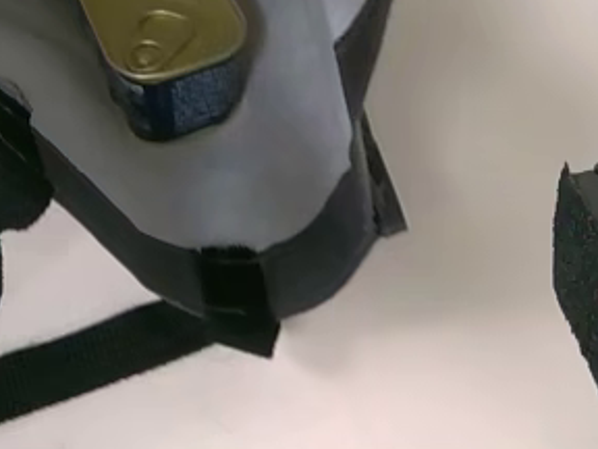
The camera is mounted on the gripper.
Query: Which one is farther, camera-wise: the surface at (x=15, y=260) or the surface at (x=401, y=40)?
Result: The surface at (x=401, y=40)
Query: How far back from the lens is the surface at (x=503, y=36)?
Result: 39.5 centimeters
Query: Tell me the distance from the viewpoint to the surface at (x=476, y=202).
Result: 36.2 centimeters
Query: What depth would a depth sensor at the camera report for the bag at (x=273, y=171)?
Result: 34.7 centimeters
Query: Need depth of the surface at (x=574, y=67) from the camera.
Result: 39.2 centimeters
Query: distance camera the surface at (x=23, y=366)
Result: 32.0 centimeters
